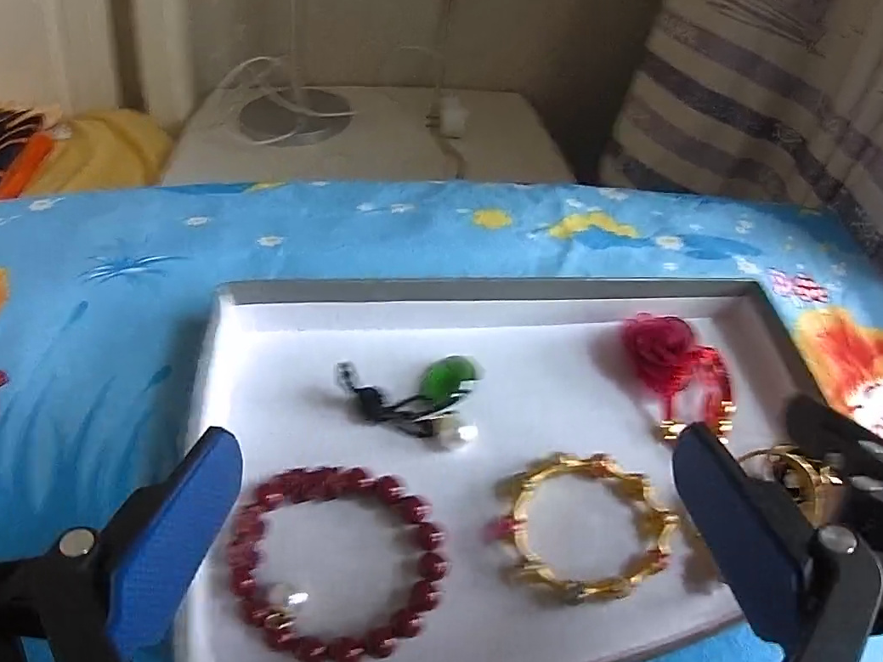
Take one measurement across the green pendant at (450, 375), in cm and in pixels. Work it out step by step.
True size: about 2.6 cm
Edge pixels: (432, 403), (464, 356)
Size in the image = sqrt((464 - 432)^2 + (403 - 356)^2) = 57 px
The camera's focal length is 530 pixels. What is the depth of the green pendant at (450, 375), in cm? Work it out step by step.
Distance from the camera = focal length * true size / size in the image = 530 * 2.6 / 57 = 24.2 cm
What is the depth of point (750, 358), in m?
0.272
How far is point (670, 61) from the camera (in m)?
0.547
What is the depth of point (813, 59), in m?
0.467
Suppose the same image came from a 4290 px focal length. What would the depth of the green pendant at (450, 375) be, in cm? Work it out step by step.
Distance from the camera = focal length * true size / size in the image = 4290 * 2.6 / 57 = 195.7 cm
